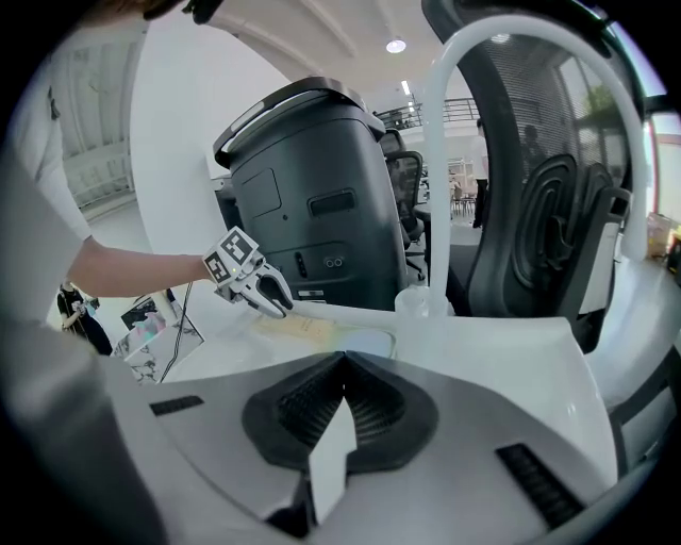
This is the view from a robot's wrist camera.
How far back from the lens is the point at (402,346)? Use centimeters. 17.1 centimeters or so.
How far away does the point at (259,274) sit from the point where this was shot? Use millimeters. 313 millimeters or so.
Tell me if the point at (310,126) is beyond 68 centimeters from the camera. nope
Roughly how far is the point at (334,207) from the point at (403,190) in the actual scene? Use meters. Roughly 0.862 meters.
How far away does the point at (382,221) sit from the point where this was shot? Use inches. 16.6 inches, roughly.
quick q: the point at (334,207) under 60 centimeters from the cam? yep
